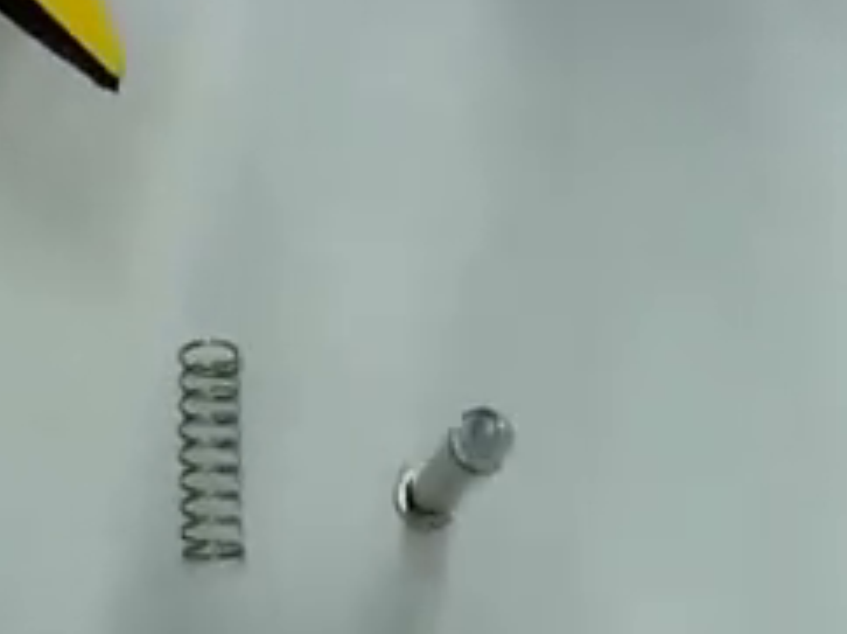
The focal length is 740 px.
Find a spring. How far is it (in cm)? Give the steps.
Pixel: (211, 530)
Edges: (211, 341), (211, 558)
Apparent size = 558 − 341 = 217 px
Real size ≈ 5.6 cm
Depth = focal length × real size / apparent size = 740 × 5.6 / 217 = 19.1 cm
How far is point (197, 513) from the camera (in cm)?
17.8
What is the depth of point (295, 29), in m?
0.231
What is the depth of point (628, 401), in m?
0.192
